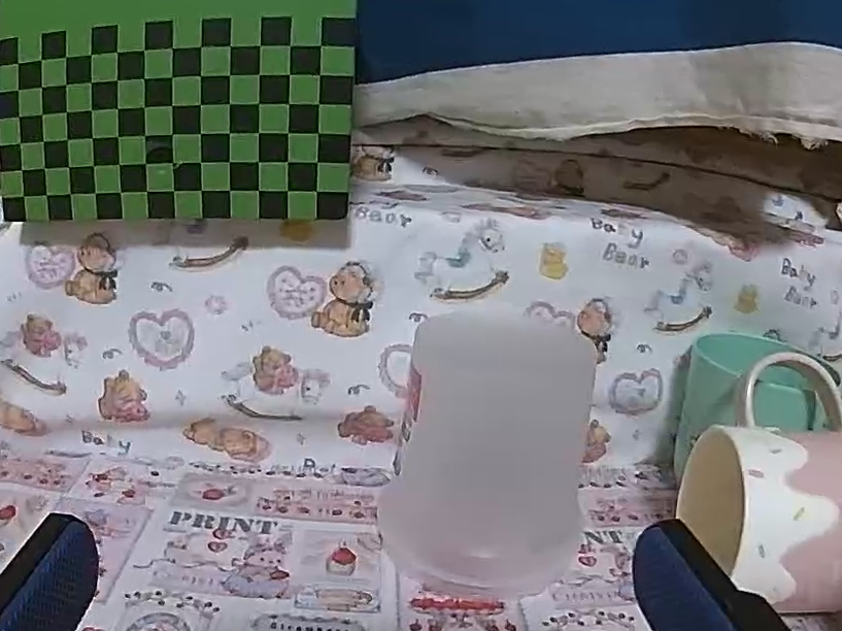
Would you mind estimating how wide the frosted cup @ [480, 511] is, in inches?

Probably around 3.1 inches.

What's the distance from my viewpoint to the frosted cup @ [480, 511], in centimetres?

The frosted cup @ [480, 511] sits about 24.7 centimetres away.

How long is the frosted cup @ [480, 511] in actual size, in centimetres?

Roughly 11.9 centimetres at its longest.

